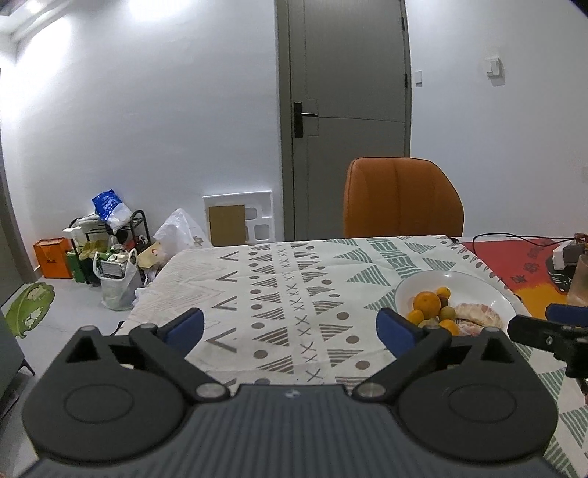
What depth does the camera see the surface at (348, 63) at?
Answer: Looks like 1.455 m.
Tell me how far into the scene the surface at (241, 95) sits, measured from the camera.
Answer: I'd say 1.507 m.
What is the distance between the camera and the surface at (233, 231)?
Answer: 1.815 m or so.
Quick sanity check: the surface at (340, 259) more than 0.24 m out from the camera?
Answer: yes
